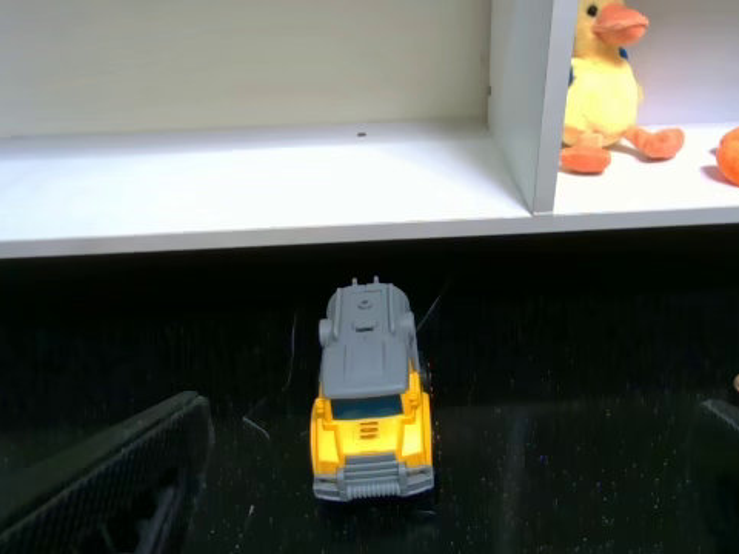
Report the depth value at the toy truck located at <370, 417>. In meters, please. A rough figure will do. 0.23 meters
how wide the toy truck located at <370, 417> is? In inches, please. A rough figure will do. 2 inches
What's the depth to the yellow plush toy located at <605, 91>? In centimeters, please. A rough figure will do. 35 centimeters
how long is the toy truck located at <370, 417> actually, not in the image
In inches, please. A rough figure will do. 4 inches
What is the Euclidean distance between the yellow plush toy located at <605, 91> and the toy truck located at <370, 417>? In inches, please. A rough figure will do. 11 inches
